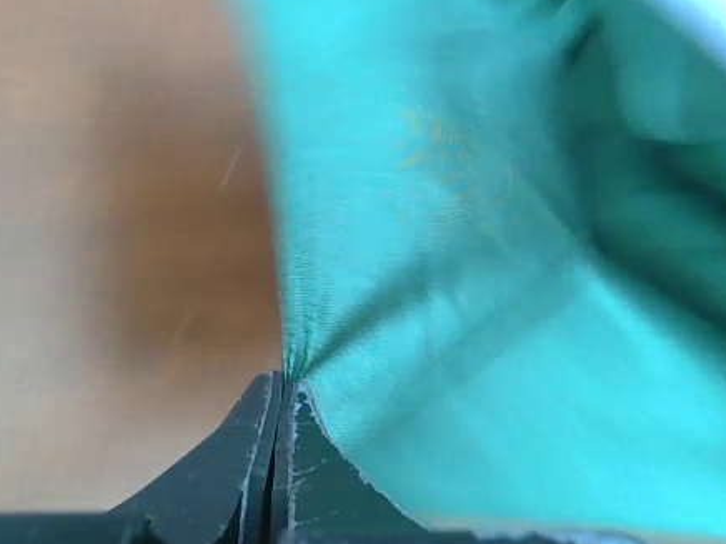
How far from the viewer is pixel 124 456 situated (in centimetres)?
38.4

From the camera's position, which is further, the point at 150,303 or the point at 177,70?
the point at 177,70

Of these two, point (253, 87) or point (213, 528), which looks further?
point (253, 87)

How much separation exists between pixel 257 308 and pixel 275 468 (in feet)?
1.152

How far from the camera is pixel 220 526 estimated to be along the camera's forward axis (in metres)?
0.067

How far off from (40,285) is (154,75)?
0.157 meters

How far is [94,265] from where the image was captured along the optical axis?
391 mm

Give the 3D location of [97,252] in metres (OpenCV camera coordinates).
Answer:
(-0.165, -0.012, 0.393)

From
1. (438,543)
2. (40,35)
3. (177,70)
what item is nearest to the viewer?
(438,543)

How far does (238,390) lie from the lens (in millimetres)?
424

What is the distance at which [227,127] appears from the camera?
445 millimetres

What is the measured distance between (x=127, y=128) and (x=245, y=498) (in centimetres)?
38.0

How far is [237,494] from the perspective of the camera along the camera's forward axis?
79mm

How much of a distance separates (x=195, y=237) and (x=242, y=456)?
0.347 m

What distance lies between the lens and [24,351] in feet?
1.201

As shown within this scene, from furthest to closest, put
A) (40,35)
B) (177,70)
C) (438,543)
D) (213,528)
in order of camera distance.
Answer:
1. (177,70)
2. (40,35)
3. (213,528)
4. (438,543)

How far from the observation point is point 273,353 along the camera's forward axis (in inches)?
17.26

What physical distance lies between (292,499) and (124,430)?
34.4cm

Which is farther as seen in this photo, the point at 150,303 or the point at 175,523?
the point at 150,303

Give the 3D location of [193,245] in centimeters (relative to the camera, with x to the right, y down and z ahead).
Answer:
(-11.2, -1.8, 42.3)

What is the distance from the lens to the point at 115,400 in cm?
38.7

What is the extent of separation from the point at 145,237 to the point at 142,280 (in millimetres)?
28

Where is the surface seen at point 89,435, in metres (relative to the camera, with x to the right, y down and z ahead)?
(-0.165, 0.098, 0.377)
